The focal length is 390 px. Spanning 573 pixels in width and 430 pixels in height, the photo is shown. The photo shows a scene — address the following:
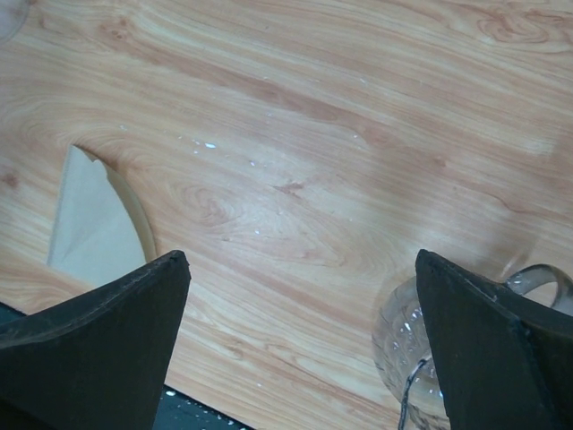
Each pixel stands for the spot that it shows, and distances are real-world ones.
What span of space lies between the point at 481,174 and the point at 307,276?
149 mm

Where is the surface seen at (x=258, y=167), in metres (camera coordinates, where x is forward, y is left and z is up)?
(0.304, 0.022, 0.037)

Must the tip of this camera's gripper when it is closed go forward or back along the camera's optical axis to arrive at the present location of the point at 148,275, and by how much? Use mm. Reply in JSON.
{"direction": "back", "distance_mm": 35}

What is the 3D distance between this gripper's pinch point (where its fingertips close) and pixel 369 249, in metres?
0.154

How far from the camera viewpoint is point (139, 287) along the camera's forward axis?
0.353 feet

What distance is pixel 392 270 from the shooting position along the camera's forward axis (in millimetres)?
288

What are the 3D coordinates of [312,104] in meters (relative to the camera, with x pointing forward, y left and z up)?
(0.289, -0.020, 0.083)

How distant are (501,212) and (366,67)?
143 millimetres

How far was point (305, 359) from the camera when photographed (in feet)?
1.021

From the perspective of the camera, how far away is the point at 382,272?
29.0cm

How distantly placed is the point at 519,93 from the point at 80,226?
1.196 ft

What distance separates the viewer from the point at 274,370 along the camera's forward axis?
31.8cm

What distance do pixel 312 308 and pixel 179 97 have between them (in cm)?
20.1

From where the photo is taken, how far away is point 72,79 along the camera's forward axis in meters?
0.334

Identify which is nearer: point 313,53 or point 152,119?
point 313,53

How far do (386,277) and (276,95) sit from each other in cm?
16.2

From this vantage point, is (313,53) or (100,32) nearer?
(313,53)

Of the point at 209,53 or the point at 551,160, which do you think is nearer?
the point at 551,160

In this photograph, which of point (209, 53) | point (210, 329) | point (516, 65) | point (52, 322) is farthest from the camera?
point (210, 329)

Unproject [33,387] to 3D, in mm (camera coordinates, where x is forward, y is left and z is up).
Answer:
(67, 43, -29)

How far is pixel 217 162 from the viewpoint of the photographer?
1.021 ft

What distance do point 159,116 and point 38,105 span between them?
0.387ft

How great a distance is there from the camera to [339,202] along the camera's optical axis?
0.957ft

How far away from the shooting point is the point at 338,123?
28.6 centimetres

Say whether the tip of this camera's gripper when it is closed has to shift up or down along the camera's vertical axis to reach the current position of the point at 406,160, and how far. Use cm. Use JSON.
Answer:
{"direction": "up", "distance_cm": 5.7}

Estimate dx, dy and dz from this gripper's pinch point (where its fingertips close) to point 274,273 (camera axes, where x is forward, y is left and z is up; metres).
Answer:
(0.160, 0.010, -0.030)

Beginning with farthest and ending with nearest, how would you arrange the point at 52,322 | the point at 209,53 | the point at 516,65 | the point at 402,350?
1. the point at 209,53
2. the point at 516,65
3. the point at 402,350
4. the point at 52,322
